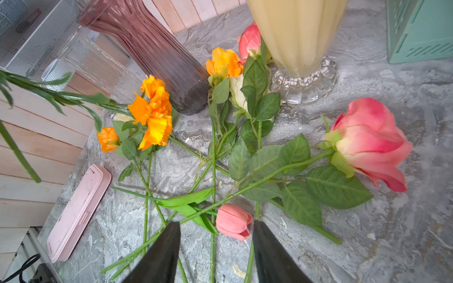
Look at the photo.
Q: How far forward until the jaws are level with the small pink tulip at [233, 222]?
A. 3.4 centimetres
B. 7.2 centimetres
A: B. 7.2 centimetres
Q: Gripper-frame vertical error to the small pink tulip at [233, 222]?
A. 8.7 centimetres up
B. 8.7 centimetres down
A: B. 8.7 centimetres down
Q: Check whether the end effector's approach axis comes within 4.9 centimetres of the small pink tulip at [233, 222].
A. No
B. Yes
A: A. No
